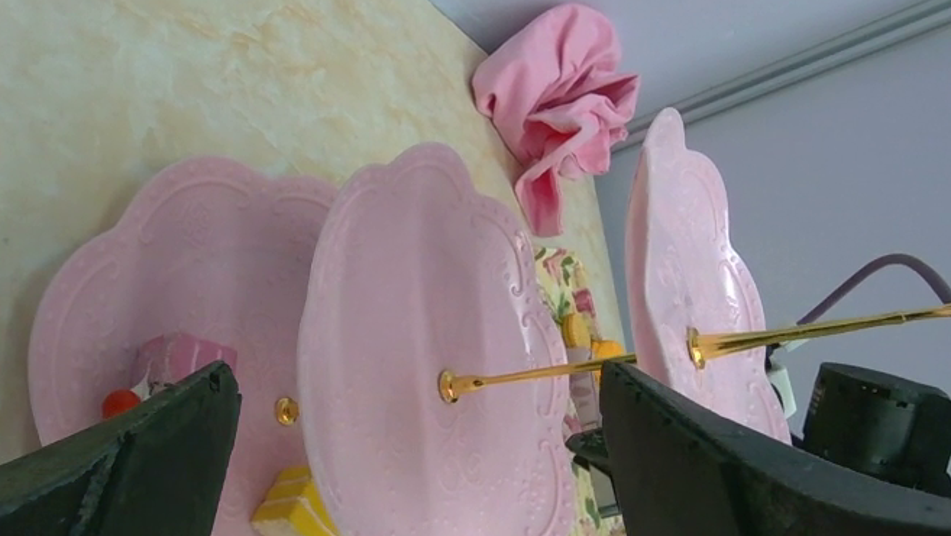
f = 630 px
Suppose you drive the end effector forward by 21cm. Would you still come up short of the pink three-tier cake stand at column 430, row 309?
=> no
